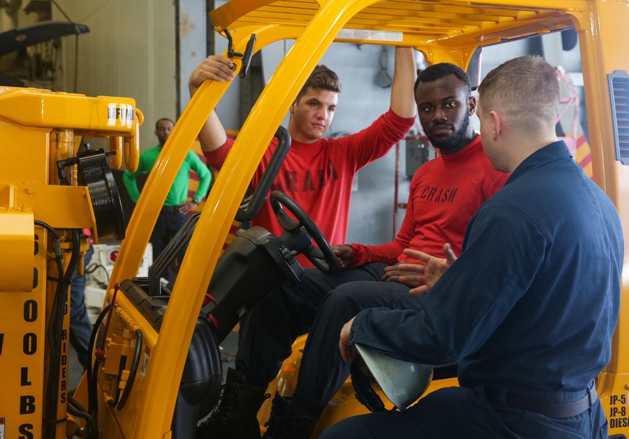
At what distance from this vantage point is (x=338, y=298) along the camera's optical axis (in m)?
2.36

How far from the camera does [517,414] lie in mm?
1667

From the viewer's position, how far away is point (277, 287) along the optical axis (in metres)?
2.55

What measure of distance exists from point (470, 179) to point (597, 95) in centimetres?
55

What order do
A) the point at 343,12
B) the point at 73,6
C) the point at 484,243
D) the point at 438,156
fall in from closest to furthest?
the point at 484,243, the point at 343,12, the point at 438,156, the point at 73,6

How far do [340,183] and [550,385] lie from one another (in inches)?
70.9

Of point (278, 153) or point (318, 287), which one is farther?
point (318, 287)

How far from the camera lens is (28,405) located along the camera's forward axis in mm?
1912

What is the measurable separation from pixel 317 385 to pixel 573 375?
3.06ft

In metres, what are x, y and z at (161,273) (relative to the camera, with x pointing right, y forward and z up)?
(-0.56, 2.36, -0.20)

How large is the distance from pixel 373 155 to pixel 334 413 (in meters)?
1.50

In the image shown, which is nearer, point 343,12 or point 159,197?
point 343,12

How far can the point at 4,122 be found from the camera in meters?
1.84

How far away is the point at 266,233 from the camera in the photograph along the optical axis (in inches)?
94.8

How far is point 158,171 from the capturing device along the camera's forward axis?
8.66 feet

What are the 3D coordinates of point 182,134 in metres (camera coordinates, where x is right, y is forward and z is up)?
(-0.54, 2.64, 0.35)

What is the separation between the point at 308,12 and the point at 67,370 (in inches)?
63.8

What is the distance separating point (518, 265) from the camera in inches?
60.6

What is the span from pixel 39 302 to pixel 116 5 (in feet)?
31.5

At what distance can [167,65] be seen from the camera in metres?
7.93

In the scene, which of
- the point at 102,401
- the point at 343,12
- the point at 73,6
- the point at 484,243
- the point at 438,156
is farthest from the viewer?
the point at 73,6

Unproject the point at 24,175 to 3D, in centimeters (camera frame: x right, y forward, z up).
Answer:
(-83, 186, 13)

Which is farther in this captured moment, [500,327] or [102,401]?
[102,401]
